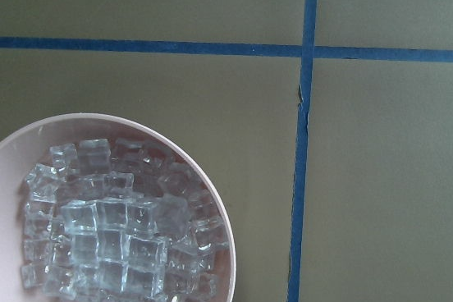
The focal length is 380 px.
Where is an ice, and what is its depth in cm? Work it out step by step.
Pixel: (34, 272)
Opposite edges: (22, 277), (45, 272)
Size in pixels = sqrt((45 - 22)**2 + (277 - 272)**2) = 24 px
Physical size ~ 2.0 cm
Distance = focal length * physical size / size in pixels = 380 * 2.0 / 24 = 31.7 cm
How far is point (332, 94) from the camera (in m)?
0.335
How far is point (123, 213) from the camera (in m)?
0.299
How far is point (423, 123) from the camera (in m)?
0.332
